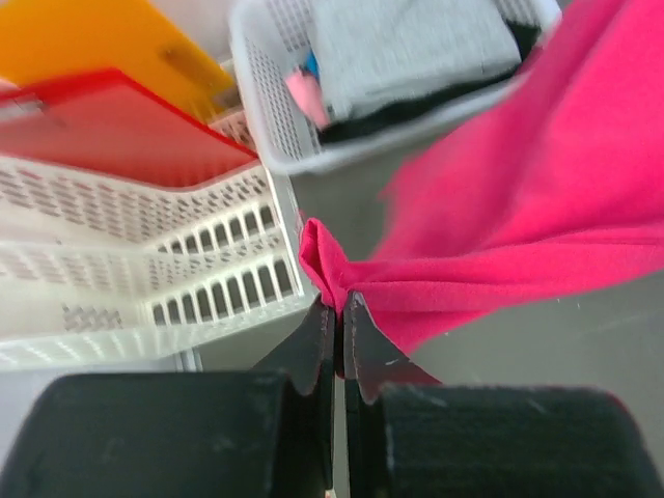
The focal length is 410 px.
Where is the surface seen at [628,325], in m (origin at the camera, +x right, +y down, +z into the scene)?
(0.315, 0.082, 0.434)

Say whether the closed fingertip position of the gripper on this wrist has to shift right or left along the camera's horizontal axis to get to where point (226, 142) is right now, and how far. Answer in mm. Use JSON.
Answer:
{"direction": "left", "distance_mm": 110}

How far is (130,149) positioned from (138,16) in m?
0.114

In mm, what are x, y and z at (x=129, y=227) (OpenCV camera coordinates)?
(-271, -29, 524)

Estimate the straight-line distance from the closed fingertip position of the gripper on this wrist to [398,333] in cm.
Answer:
3.7

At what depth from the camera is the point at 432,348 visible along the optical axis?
1.563ft

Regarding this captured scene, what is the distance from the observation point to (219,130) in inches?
20.31

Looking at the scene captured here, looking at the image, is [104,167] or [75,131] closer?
[75,131]

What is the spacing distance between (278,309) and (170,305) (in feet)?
0.604

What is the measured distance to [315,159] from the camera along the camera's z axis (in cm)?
44.4

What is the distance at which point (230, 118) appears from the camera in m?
0.507

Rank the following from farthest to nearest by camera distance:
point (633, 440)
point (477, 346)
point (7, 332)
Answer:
point (477, 346) > point (7, 332) > point (633, 440)

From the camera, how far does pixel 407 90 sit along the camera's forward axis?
435 mm

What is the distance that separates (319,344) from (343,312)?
0.092 ft

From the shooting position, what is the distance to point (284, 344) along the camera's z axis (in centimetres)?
9.5

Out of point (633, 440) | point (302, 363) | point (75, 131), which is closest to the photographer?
point (633, 440)

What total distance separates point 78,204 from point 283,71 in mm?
324

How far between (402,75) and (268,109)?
0.558ft

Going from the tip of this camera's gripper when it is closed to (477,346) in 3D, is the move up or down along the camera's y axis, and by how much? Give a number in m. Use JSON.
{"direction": "down", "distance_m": 0.092}

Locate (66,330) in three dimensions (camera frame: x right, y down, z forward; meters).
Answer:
(-0.289, 0.086, 0.428)

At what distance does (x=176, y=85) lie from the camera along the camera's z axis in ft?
1.475

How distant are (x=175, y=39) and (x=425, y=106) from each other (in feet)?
0.846

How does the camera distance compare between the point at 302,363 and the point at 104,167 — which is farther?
the point at 104,167

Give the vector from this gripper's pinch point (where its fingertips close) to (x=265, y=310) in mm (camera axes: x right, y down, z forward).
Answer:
(-83, 51, 314)

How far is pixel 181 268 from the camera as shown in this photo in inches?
21.41

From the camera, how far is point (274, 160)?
45.6 cm
